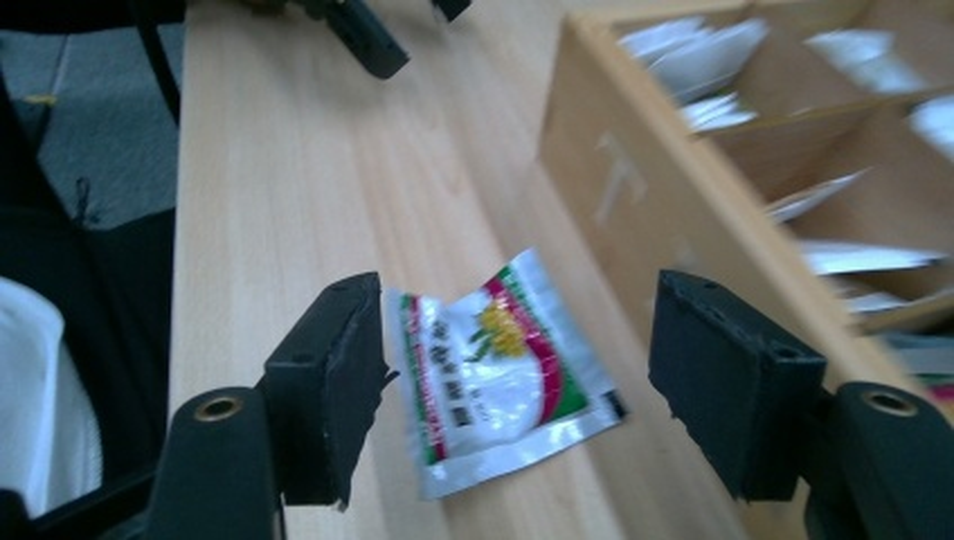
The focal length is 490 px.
**9 centimetres of clearance, enough for the packet at x=507, y=390?**
Yep

